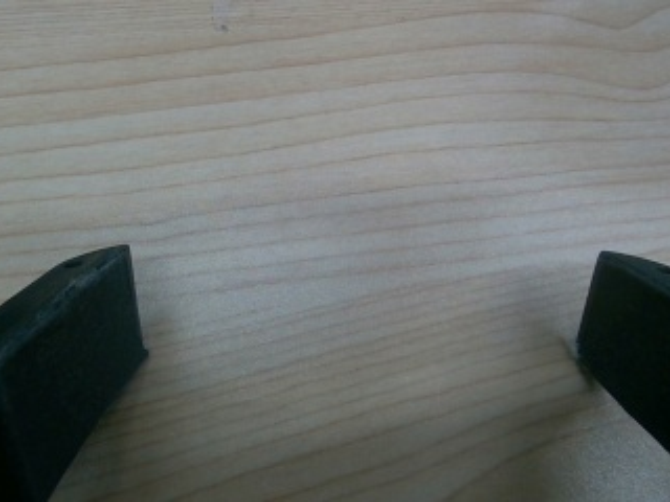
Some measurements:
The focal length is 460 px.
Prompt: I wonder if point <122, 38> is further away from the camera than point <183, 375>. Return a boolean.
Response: true

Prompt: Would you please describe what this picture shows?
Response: The picture shows a bare, light wood-grain surface with a dark gripper finger at the left edge and another at the right edge.

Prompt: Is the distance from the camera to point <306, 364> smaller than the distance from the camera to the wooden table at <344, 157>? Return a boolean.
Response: true

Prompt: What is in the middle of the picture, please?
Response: It is a pale surface with a wood-grain pattern, which looks like a tabletop.

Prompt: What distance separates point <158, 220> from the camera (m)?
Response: 0.107m

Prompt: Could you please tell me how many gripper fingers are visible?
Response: There are two gripper fingers visible.

